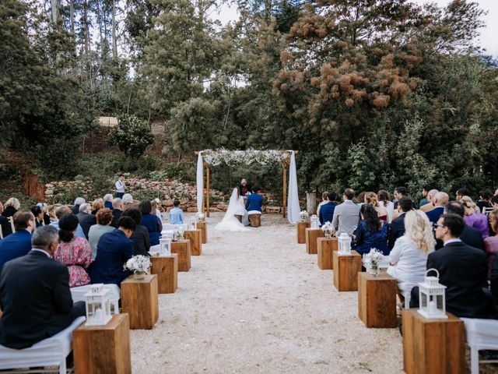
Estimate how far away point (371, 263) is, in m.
4.746
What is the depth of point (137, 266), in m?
4.699
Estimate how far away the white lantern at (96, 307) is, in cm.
336.3
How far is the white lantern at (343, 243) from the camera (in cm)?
619.9
